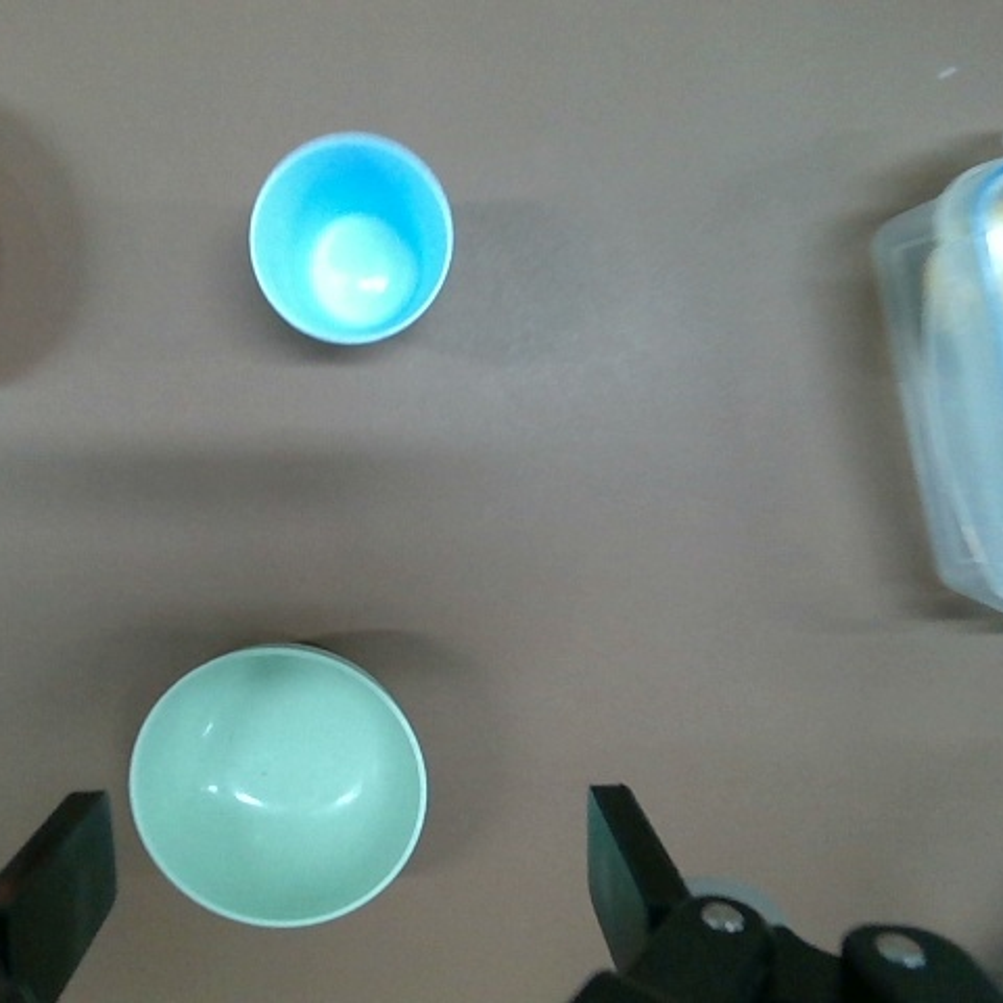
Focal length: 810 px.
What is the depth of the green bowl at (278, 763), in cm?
37.3
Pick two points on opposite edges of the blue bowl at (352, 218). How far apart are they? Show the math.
Real size ≈ 8.3 cm
Edge pixels: (251, 239), (452, 239)
Size in pixels = 452 - 251 = 201 px
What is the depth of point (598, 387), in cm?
39.1
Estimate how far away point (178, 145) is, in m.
0.379
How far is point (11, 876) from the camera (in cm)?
11.8
